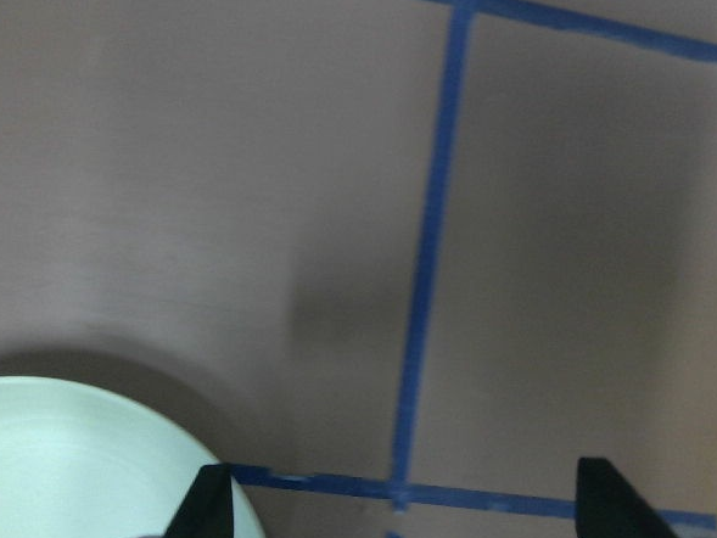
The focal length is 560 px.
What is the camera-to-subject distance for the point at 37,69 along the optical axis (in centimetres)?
24.3

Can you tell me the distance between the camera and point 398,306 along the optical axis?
270mm

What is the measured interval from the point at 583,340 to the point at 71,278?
0.805ft

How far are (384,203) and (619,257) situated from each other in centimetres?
12.0

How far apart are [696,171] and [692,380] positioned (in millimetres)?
107

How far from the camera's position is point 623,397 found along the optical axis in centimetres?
28.7

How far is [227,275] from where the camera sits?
260 millimetres

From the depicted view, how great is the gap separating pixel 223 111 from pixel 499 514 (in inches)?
9.40

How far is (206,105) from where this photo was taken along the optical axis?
25.1cm

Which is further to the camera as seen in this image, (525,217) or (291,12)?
(525,217)

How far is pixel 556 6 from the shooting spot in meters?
0.261

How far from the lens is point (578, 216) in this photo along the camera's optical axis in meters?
0.274

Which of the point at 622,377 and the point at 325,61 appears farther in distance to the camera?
the point at 622,377

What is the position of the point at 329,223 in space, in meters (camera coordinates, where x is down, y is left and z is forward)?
(-0.021, 0.014, 0.262)

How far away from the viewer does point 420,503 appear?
281 mm

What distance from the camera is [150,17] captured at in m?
0.245

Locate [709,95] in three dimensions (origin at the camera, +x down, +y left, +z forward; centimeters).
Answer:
(-8.5, -17.2, 27.6)

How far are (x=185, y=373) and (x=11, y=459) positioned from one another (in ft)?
0.281

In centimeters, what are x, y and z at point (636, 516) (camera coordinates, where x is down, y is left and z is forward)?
(5.2, -5.8, 11.7)

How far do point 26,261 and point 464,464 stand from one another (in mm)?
227

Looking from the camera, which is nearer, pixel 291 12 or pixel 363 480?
pixel 291 12
